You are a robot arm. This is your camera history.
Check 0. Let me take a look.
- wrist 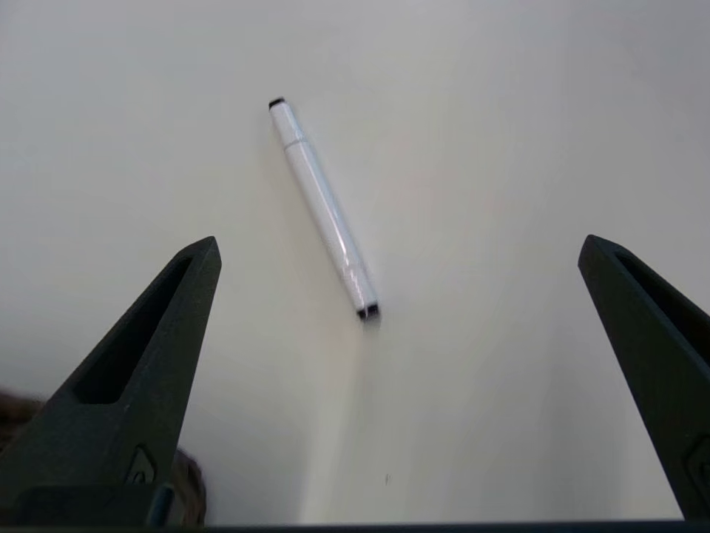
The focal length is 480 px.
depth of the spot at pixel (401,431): 249 millimetres
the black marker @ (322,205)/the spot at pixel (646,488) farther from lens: the black marker @ (322,205)
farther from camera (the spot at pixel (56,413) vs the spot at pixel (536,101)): the spot at pixel (536,101)
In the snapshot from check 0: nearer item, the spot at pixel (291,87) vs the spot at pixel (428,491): the spot at pixel (428,491)
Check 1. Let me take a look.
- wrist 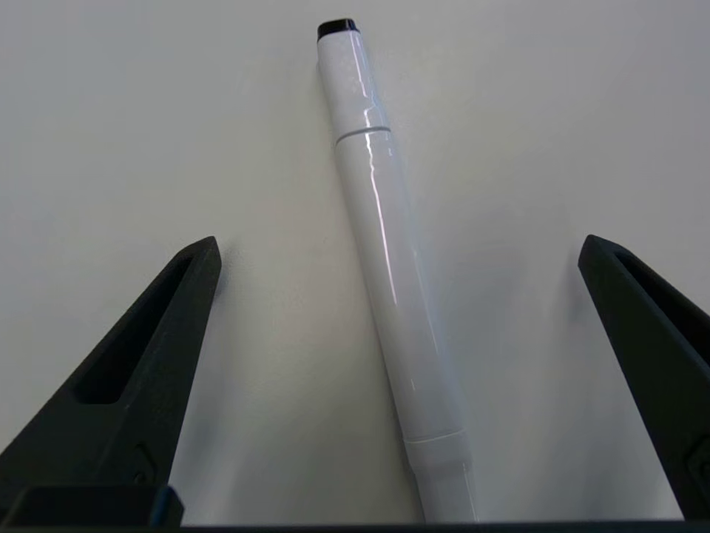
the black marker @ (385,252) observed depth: 125 millimetres
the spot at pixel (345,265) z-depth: 134 millimetres
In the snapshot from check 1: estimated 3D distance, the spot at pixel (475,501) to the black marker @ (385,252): 66 millimetres
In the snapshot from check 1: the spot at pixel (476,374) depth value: 128 millimetres
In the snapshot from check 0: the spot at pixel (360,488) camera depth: 245 millimetres
